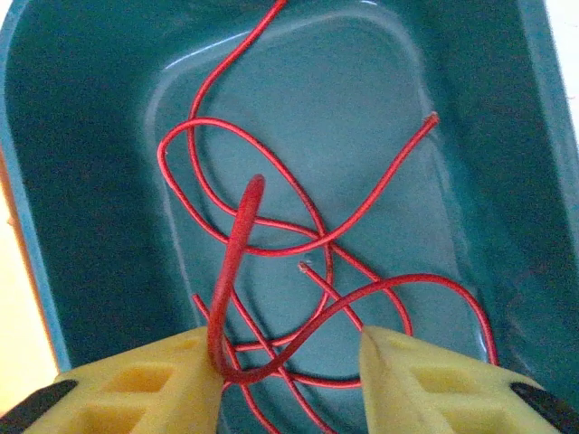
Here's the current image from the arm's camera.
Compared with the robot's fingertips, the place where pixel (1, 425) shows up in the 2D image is lower.
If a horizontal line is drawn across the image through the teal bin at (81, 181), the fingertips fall below it.
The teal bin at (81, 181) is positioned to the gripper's left.
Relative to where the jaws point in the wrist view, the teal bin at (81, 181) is 2.1 centimetres up.
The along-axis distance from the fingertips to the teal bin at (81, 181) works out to 6.3 centimetres.
